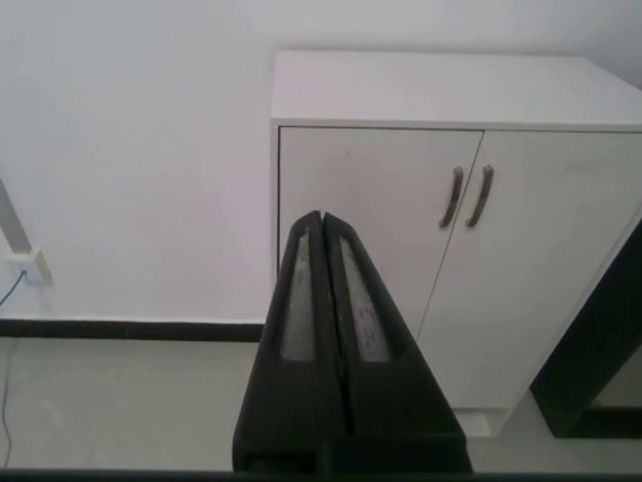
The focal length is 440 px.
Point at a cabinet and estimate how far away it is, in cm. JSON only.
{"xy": [368, 201], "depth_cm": 59.1}
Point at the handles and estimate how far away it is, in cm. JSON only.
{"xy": [455, 197], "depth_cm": 58.5}
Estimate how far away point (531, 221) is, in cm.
61.9
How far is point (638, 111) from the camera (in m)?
0.56
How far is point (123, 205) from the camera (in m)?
0.95
